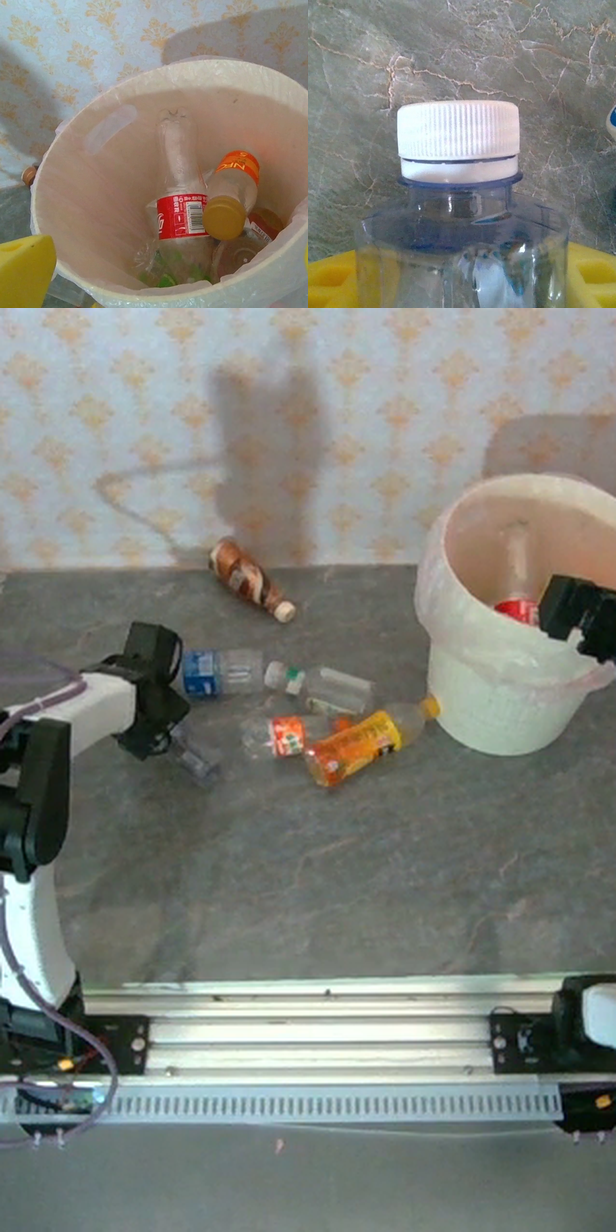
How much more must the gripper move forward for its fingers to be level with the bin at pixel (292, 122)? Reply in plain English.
17.2cm more.
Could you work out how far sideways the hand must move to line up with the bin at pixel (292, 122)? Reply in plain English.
Estimate: 11.4cm to the right.
